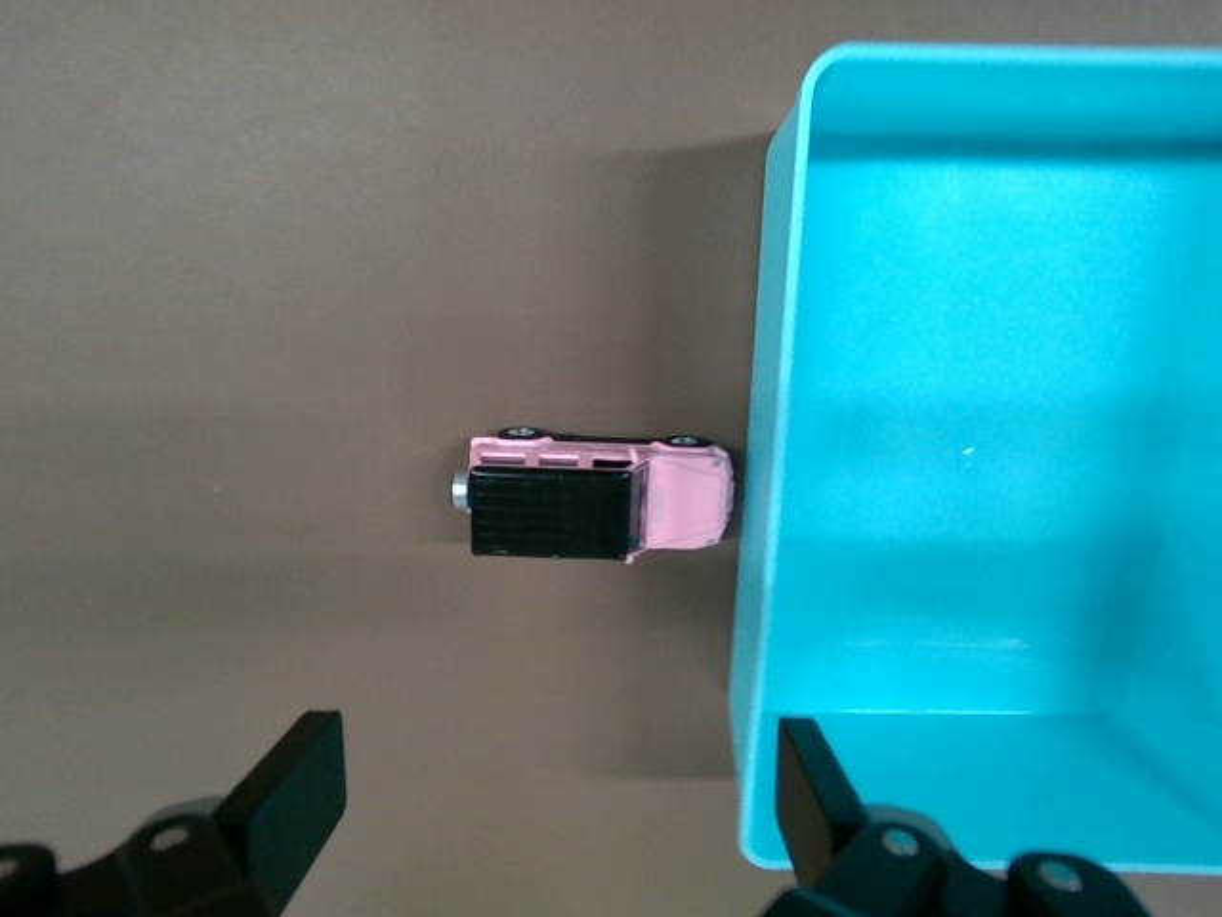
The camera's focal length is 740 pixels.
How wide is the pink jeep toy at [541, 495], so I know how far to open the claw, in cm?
Roughly 5.7 cm.
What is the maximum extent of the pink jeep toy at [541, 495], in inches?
5.2 in end to end.
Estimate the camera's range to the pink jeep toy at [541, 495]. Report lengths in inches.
Around 13.2 in.
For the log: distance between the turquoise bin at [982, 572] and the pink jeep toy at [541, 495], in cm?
About 23.6 cm apart.
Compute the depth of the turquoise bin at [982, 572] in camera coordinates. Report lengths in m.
Depth: 0.386 m.
